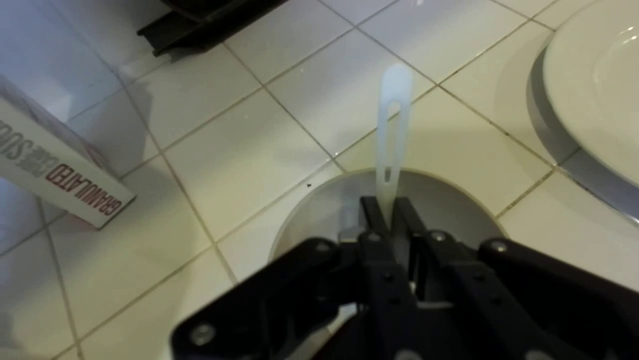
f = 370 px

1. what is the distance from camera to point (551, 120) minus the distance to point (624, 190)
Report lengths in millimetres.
37 mm
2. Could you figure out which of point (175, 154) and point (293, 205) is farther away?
Point (175, 154)
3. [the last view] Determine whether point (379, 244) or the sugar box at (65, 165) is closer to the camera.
Point (379, 244)
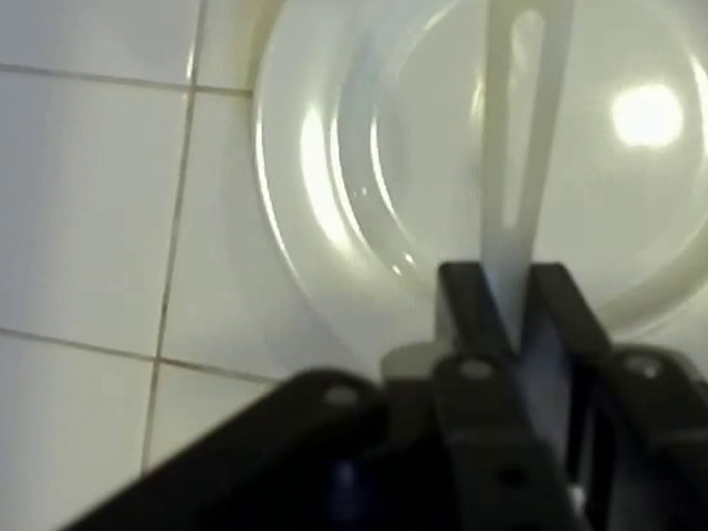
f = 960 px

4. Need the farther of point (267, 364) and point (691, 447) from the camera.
Point (267, 364)
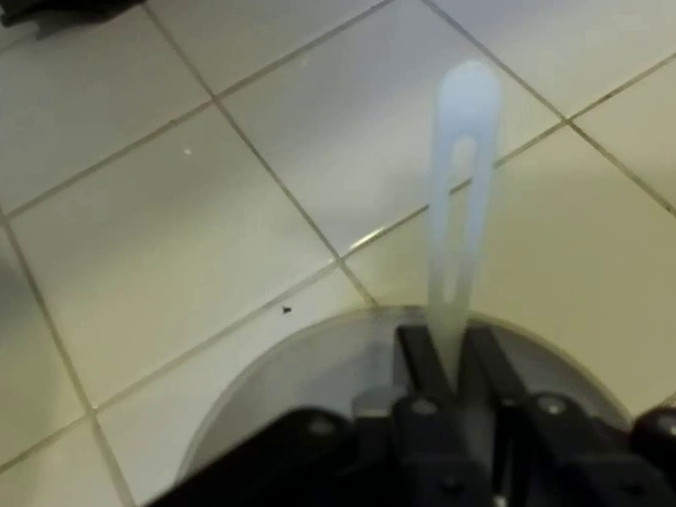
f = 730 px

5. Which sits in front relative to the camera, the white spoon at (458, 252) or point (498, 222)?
The white spoon at (458, 252)
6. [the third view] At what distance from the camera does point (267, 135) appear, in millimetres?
334 mm
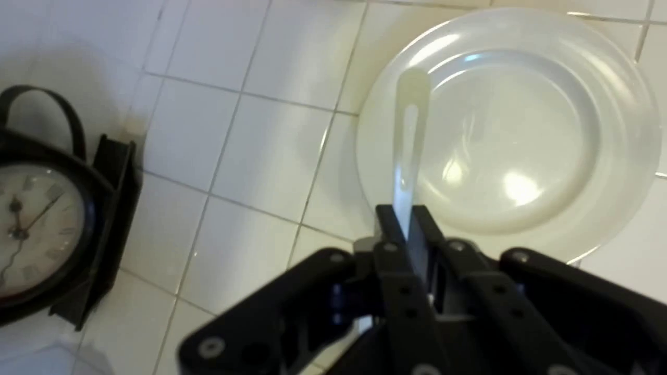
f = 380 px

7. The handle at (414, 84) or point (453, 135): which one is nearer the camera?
The handle at (414, 84)
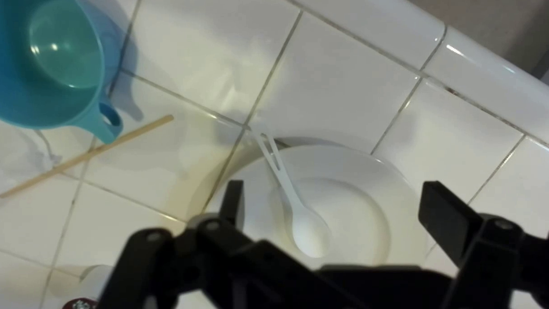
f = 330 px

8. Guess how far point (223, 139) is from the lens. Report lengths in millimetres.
287 mm
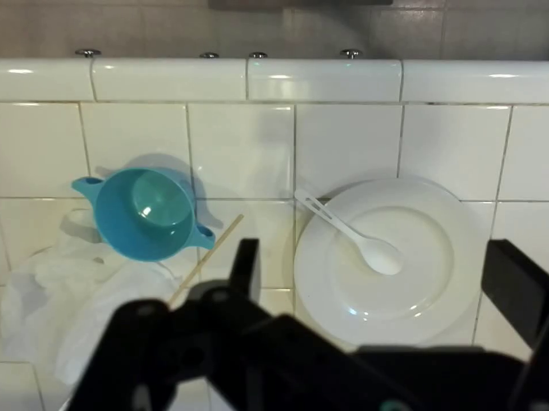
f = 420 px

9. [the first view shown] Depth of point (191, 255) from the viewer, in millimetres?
275 mm
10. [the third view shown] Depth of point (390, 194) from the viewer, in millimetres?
305 mm
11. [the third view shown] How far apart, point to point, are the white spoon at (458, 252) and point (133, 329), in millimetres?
155 mm
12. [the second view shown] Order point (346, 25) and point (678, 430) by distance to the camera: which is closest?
Point (678, 430)
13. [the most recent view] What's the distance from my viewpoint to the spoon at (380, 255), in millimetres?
473 mm
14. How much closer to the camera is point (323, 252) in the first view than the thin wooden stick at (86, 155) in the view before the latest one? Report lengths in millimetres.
175 mm
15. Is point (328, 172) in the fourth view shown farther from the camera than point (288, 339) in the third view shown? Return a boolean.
True
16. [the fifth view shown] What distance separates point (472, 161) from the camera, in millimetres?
298 mm
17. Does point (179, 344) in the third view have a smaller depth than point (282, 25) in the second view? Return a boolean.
True
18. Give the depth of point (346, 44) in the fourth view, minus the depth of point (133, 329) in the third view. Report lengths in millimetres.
83 mm
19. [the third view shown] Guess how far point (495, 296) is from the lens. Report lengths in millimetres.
273 mm
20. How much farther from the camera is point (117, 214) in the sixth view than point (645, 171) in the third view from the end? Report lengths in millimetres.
190 mm
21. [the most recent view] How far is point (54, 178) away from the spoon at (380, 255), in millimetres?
374 mm
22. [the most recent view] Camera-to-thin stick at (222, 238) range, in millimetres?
485 mm
